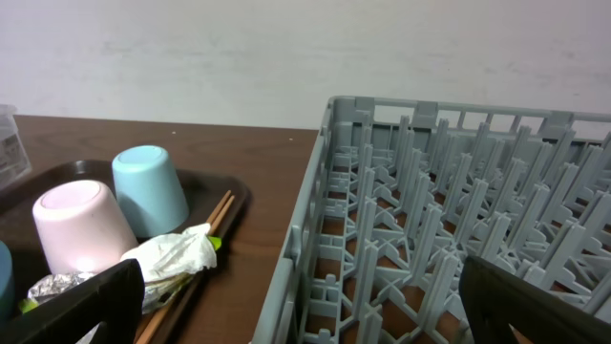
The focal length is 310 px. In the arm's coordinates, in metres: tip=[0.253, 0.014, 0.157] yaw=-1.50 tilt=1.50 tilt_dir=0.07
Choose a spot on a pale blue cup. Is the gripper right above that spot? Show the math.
Pale blue cup: at (151, 200)
Spot straight below the gripper: below the image
Gap right in the image: about -0.161 m
Gap up in the image: about 0.200 m
Image right, in the arm's axes = (cos(yaw), sin(yaw)) = (cos(-1.50), sin(-1.50)) = (0.071, -0.997)
Image up, in the arm's axes = (-sin(yaw), cos(yaw)) = (0.997, 0.071)
Move = gap right * image right + gap up * image up = -0.161 * (0.071, -0.997) + 0.200 * (0.997, 0.071) = (0.188, 0.175) m
Target = tip + move = (0.253, 0.014) + (0.188, 0.175) = (0.441, 0.189) m
Length of the move = sqrt(0.188^2 + 0.175^2) = 0.257 m
Lined up (within 0.02 m)? 0.257 >= 0.02, so no
